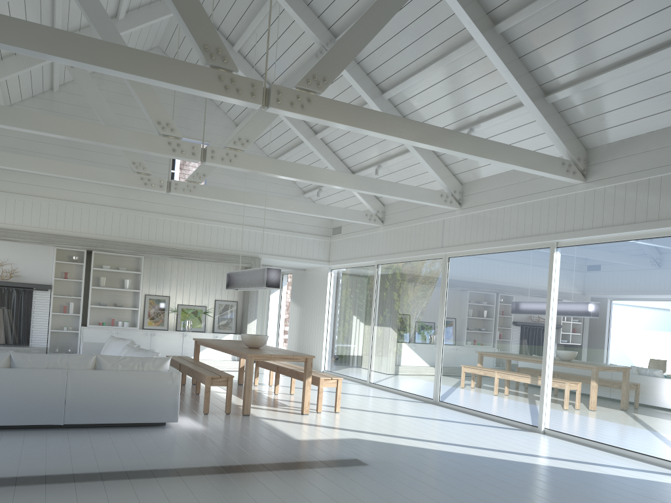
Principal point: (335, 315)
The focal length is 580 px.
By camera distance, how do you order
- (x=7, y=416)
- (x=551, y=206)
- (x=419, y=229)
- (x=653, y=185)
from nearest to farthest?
(x=7, y=416), (x=653, y=185), (x=551, y=206), (x=419, y=229)

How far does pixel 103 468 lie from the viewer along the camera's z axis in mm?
4395

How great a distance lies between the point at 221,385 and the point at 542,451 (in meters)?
3.74

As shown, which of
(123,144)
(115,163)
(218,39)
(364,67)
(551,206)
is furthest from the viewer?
(115,163)

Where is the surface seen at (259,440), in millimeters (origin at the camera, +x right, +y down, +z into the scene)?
(-758, 1248, 5735)

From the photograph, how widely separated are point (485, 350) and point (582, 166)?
9.19 feet

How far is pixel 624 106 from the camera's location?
609 cm

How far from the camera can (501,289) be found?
8064 mm

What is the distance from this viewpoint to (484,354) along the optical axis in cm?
829

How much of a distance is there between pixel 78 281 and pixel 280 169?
5422mm

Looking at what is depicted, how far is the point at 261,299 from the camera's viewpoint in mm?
13743

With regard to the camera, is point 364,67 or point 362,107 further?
point 364,67

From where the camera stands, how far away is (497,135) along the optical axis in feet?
24.9

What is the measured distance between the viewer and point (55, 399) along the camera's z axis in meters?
5.54

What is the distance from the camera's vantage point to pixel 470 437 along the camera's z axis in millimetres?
6673

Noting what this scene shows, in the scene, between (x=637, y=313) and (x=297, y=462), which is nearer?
(x=297, y=462)

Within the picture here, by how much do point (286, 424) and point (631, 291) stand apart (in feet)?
13.5

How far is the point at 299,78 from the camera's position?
25.2 feet

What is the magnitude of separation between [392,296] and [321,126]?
3.27 m

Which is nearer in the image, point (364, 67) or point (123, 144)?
point (123, 144)

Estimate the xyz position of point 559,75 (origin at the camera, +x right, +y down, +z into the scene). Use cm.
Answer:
(242, -259, 626)

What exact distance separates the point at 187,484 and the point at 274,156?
9265 mm

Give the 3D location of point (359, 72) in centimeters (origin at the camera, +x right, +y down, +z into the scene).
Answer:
(33, -339, 808)
